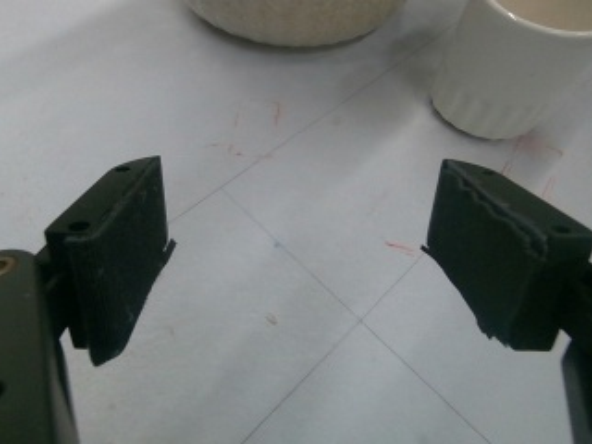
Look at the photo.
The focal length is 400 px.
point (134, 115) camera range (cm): 22
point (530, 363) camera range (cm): 17
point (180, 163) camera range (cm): 20
